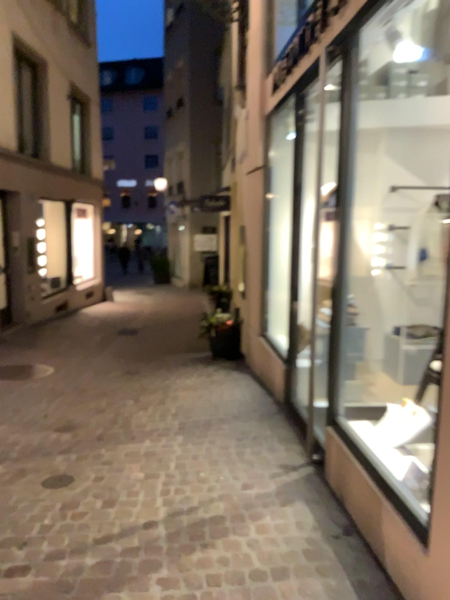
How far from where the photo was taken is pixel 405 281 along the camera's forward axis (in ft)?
15.8

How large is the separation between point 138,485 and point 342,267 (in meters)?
1.69

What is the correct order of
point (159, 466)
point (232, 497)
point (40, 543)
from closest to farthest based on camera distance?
point (40, 543) → point (232, 497) → point (159, 466)

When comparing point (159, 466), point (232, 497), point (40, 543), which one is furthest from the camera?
point (159, 466)

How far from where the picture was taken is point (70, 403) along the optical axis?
4.41 m

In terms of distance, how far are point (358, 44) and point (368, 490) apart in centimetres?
219

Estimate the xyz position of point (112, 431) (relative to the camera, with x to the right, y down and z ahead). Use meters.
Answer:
(-0.82, 1.01, 3.69)

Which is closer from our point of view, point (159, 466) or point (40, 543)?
point (40, 543)

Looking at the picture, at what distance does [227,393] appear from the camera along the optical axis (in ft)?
14.9

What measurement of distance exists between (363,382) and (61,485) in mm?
3004

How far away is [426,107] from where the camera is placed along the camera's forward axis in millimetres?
4402

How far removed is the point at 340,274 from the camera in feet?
9.22

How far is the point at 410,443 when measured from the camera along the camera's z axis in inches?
109

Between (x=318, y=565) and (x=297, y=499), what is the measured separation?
56 centimetres

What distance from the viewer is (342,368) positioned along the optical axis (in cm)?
303

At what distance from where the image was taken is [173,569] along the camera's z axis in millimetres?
2119

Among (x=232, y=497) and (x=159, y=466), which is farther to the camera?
(x=159, y=466)

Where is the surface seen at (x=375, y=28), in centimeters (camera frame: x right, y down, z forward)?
(75, -132, 250)

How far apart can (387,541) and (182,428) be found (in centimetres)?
189

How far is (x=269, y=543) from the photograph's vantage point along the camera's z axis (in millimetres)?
2293

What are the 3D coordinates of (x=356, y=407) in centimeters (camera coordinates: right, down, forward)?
(109, 94, 413)

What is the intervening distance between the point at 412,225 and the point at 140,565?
3.80 metres

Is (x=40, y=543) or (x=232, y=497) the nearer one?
(x=40, y=543)
